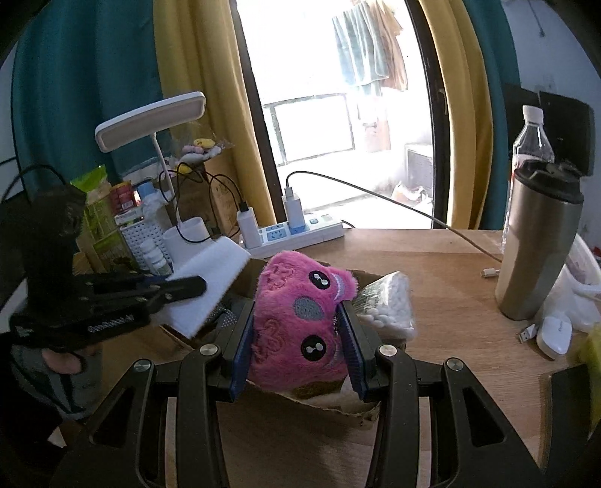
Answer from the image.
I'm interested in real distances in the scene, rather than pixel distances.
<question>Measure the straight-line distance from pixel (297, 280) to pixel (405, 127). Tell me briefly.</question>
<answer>I'd say 163.5 centimetres.</answer>
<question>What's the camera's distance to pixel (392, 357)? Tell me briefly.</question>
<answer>It's 7.1 centimetres away.</answer>
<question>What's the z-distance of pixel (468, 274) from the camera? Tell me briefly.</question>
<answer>Around 25.3 centimetres.</answer>
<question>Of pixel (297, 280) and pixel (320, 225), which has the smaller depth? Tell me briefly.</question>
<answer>The nearer one is pixel (297, 280).</answer>
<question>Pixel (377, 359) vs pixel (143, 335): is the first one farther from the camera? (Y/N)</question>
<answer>N</answer>
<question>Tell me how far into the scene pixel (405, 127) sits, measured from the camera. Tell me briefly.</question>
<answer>I'd say 131.4 centimetres.</answer>
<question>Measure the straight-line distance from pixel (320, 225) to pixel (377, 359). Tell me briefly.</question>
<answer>Around 34.4 centimetres.</answer>
